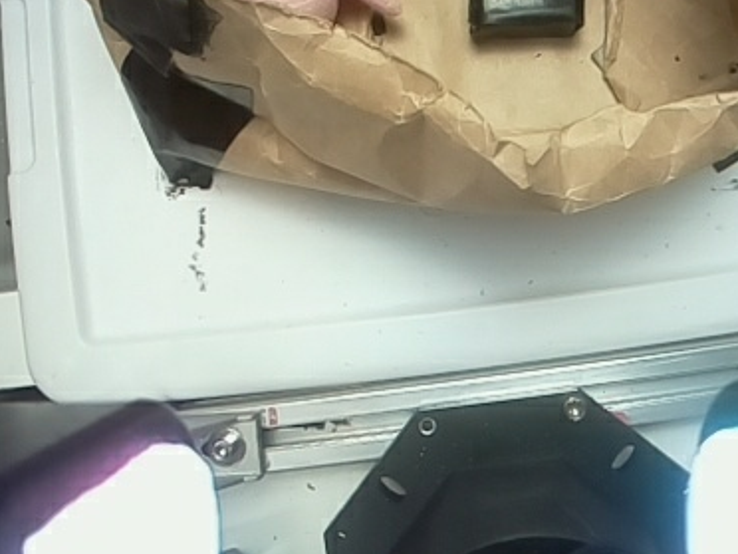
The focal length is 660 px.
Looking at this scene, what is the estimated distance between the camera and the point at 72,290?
0.306 m

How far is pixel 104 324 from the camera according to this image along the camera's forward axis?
0.305 m

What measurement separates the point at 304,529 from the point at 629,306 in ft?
0.576

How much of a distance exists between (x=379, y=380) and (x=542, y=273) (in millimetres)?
87

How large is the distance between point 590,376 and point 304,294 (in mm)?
132

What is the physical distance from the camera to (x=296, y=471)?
30.2 cm

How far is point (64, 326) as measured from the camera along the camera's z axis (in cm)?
30.7

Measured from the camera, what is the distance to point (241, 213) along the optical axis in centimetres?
29.8

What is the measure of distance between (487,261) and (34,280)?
0.205 metres

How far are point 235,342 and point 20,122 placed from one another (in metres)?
0.143

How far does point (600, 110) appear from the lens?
28.1 centimetres

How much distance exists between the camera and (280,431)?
30.2 centimetres

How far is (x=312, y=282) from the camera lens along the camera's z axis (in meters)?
0.297

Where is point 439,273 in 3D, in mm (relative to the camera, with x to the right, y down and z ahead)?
(31, -1, 292)

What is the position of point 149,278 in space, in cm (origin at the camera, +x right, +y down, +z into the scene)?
(-9.8, 0.1, 30.2)

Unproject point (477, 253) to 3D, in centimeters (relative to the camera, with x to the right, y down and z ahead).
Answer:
(4.8, -1.0, 29.1)

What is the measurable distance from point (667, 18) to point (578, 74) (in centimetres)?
4.8

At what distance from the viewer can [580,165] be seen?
0.594ft
